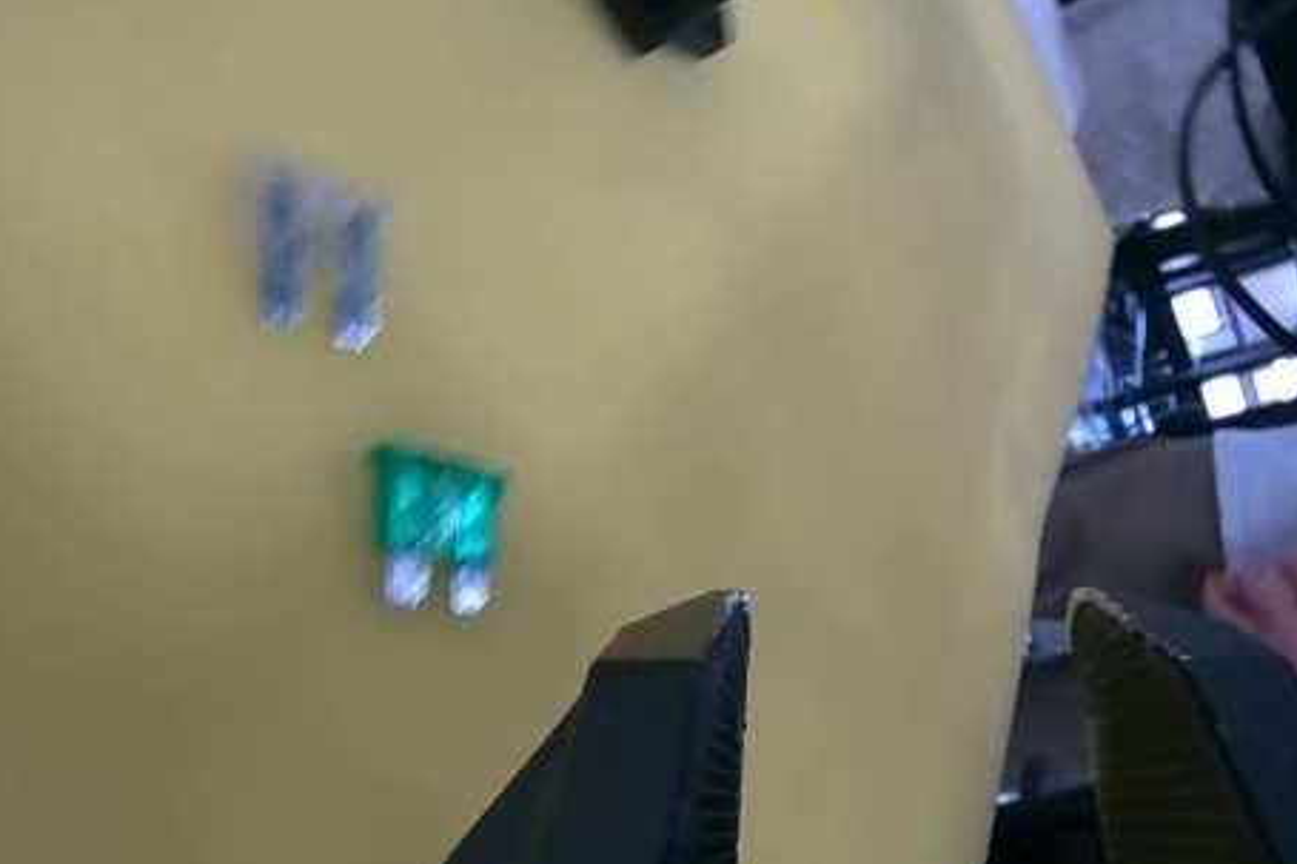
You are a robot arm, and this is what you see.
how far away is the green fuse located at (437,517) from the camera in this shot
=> Approximately 14.3 centimeters.
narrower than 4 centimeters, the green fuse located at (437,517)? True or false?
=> True.
